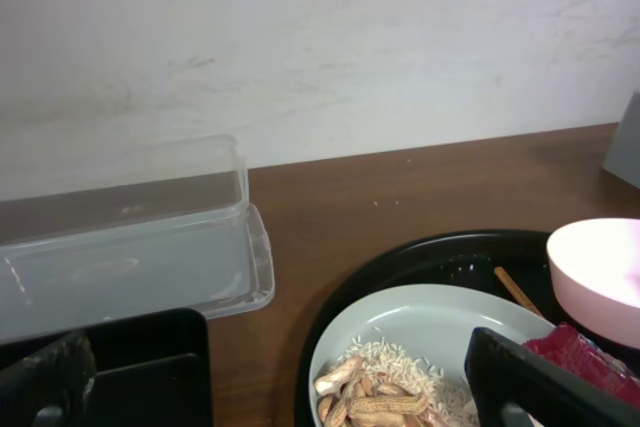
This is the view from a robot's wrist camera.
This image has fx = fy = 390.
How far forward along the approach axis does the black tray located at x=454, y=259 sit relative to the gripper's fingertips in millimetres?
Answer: Estimated 249 mm.
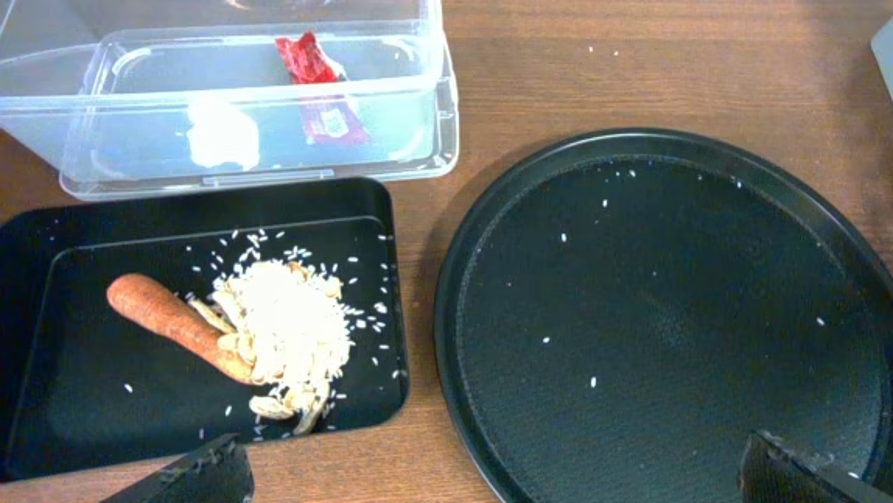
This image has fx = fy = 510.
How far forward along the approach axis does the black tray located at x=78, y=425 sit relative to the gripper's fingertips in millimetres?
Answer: Estimated 181 mm.
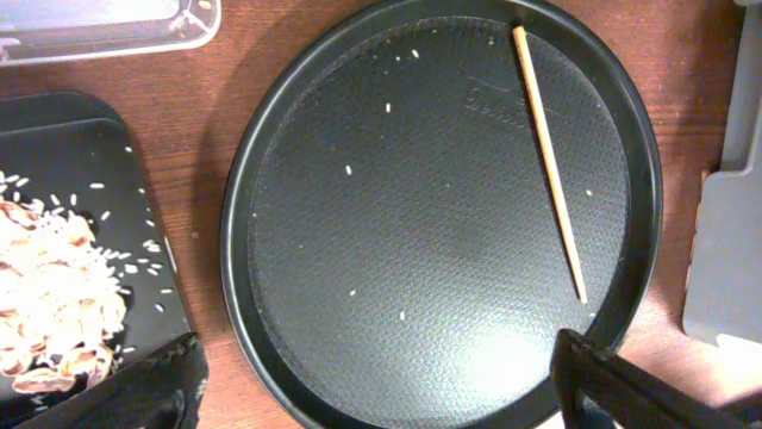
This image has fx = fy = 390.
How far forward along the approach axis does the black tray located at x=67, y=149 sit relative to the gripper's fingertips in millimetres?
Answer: Estimated 146 mm.
